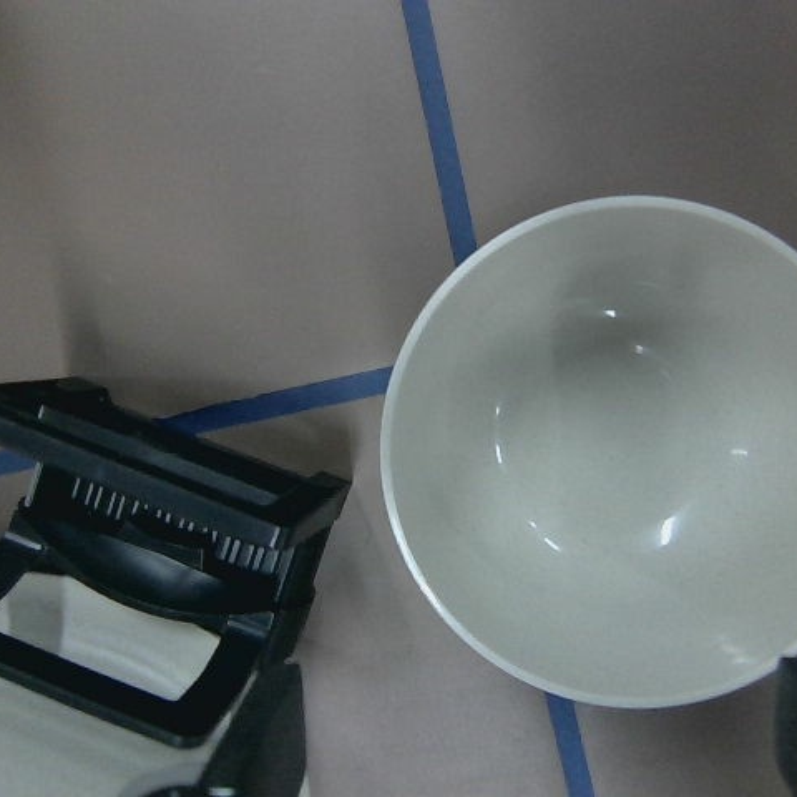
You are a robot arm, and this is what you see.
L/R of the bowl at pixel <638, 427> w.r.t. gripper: right
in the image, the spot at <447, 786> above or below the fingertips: below
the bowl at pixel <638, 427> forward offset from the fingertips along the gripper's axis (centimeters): 14.4
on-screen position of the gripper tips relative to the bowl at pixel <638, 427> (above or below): below
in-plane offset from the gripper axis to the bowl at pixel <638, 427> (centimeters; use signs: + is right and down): [5.0, -3.1]
